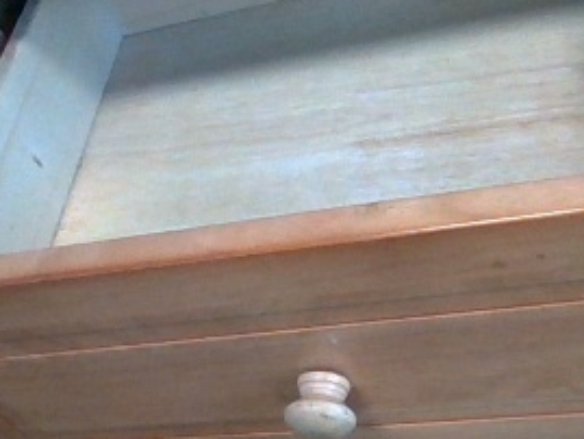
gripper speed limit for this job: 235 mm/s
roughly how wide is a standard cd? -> about 12 cm across
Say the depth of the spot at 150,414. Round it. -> 34 centimetres
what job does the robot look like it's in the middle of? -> opening or closing a drawer
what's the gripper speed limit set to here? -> the gripper speed limit is 235 mm/s.
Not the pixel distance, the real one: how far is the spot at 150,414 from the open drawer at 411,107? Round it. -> 20 centimetres
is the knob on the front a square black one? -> no, it's round and pale
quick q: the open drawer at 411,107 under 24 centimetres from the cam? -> no
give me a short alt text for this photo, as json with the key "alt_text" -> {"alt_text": "an empty wooden drawer pulled open, with a round knob on its front"}
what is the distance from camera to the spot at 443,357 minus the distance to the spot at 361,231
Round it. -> 4 centimetres
